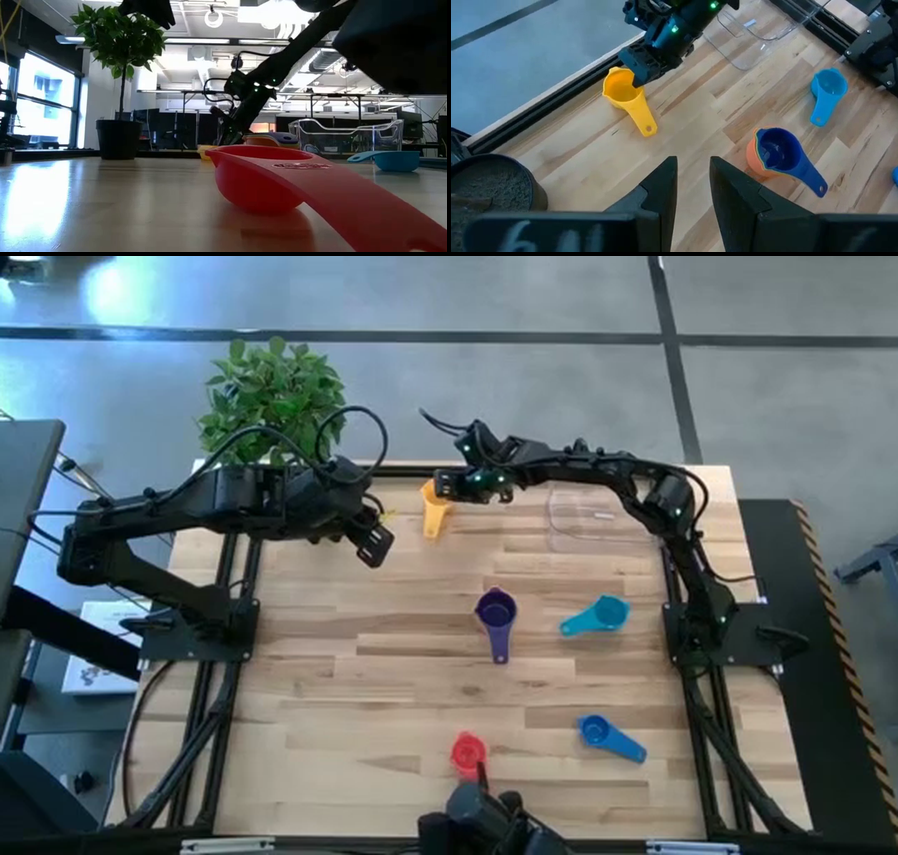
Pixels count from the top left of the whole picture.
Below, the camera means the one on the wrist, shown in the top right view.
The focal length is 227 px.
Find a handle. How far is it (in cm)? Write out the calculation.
Pixel: (642, 119)
Opposite edges: (636, 107), (651, 135)
Size in the image = sqrt((651 - 636)^2 + (135 - 107)^2) = 32 px
Actual size ≈ 5.5 cm
Distance from the camera = focal length * actual size / size in the image = 227 * 5.5 / 32 = 39.0 cm
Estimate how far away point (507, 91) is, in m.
1.319
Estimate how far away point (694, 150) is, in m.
0.422
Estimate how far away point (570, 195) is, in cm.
36.9
